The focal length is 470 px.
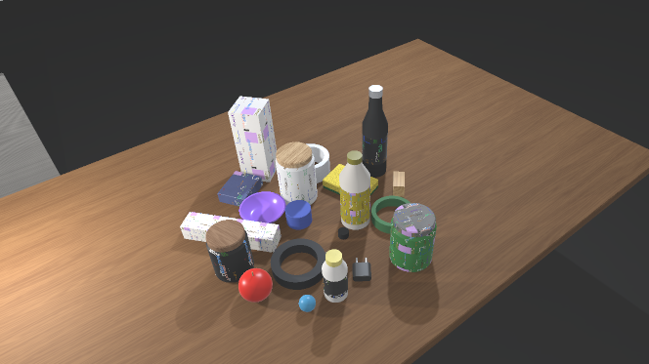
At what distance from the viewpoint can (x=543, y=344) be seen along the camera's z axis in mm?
1551

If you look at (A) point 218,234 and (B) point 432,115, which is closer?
(A) point 218,234

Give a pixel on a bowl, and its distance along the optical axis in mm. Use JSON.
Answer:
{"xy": [263, 207], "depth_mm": 1083}

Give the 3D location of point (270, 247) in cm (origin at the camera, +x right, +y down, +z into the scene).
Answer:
(-11.1, 13.4, 97.6)

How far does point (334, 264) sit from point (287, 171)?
0.263 meters

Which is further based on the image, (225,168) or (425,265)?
(225,168)

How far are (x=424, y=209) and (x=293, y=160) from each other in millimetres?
294

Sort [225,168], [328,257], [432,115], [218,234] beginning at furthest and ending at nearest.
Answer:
1. [432,115]
2. [225,168]
3. [218,234]
4. [328,257]

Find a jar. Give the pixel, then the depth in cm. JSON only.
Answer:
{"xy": [229, 250], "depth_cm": 87.1}

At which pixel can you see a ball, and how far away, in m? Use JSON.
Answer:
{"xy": [307, 303], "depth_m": 0.855}

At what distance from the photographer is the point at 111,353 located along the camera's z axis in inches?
32.99

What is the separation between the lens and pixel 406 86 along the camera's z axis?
1461 mm

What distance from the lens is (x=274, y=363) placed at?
80.4cm

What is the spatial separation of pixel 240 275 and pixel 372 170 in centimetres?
40.6

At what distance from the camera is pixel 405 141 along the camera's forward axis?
4.099 ft

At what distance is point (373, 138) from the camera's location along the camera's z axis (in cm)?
106.7

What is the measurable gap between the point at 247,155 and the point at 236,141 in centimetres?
4.5

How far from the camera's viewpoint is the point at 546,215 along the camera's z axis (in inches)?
40.13

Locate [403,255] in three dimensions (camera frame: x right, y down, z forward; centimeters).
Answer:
(15.1, 14.0, 89.4)

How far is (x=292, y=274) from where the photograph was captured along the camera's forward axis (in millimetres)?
941

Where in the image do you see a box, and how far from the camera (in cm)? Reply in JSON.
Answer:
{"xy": [254, 137], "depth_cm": 106.8}
